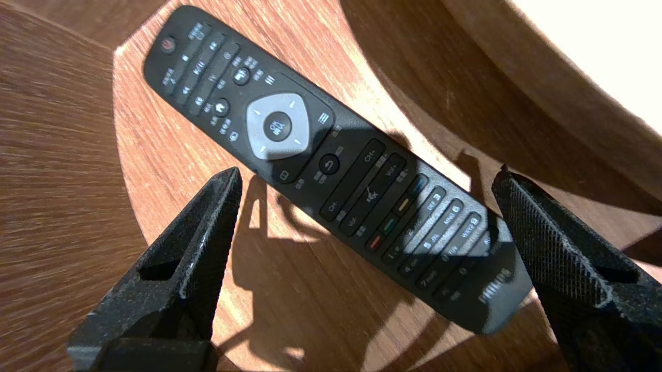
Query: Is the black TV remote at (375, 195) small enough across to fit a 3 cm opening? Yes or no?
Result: No.
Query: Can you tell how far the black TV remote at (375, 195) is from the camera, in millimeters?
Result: I'd estimate 151 mm.
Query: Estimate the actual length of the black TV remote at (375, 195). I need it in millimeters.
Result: I'd say 215 mm.
